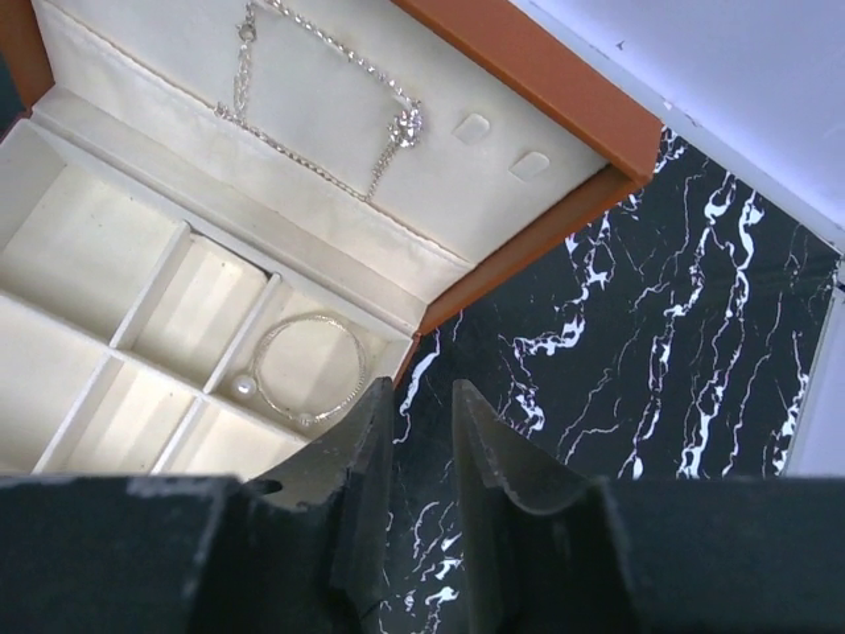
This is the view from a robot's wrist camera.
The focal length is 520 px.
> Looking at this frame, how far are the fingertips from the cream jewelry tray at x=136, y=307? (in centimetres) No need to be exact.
20 cm away.
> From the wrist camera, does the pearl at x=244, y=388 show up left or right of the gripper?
Left, as far as I can tell.
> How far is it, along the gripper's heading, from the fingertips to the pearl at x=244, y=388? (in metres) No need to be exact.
Close to 0.09 m.
